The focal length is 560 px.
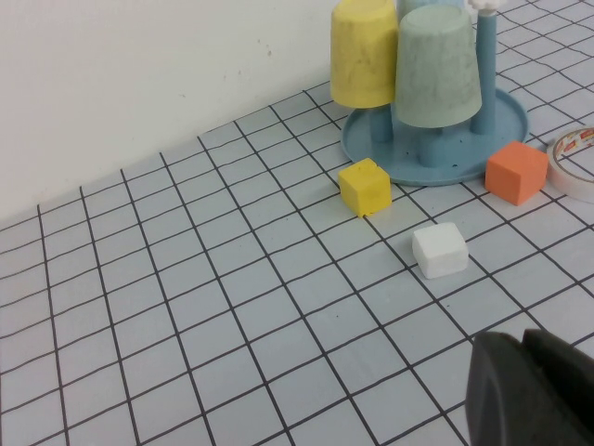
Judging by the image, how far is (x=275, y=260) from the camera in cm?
50.7

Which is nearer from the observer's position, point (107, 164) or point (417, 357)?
point (417, 357)

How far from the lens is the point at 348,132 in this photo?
24.94 inches

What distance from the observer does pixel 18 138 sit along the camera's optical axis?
597mm

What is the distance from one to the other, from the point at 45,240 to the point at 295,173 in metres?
0.271

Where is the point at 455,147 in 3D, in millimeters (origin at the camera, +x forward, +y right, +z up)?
(574, 158, 82)

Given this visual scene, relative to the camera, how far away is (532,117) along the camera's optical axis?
0.595m

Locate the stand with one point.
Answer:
(506, 125)

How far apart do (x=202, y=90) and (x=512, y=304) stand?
0.427 meters

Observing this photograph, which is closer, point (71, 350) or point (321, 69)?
point (71, 350)

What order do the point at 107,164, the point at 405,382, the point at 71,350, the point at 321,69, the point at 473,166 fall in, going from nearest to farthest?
the point at 405,382 → the point at 71,350 → the point at 473,166 → the point at 107,164 → the point at 321,69

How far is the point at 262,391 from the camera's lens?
410 millimetres

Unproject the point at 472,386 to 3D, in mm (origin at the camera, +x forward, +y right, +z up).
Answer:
(113, 35, -32)

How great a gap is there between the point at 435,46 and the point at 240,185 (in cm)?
24.4

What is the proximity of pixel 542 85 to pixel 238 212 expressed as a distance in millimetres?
366

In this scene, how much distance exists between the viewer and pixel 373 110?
0.583m

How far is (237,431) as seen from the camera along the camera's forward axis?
0.390 metres

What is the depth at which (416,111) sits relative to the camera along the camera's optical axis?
50.3 centimetres
